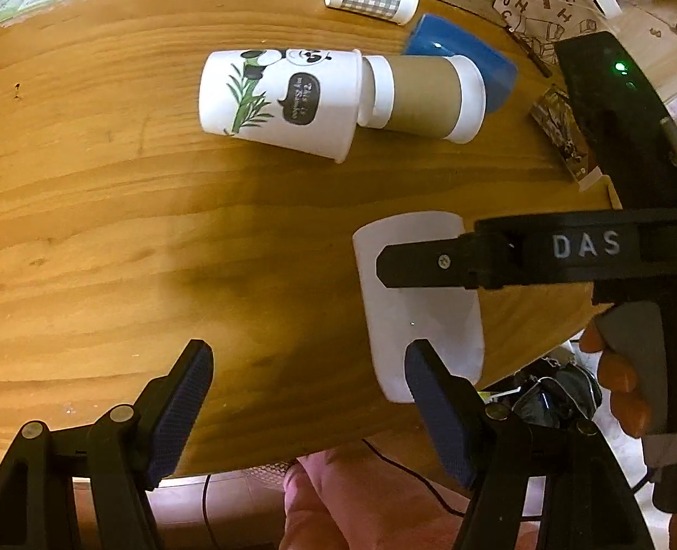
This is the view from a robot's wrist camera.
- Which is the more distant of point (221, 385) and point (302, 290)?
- Point (302, 290)
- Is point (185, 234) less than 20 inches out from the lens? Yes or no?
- Yes
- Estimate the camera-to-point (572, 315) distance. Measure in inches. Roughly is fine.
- Around 10 inches
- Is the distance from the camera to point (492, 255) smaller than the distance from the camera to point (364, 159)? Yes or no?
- Yes
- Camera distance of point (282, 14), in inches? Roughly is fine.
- Around 9 inches
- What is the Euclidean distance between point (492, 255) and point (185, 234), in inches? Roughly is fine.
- Around 6 inches
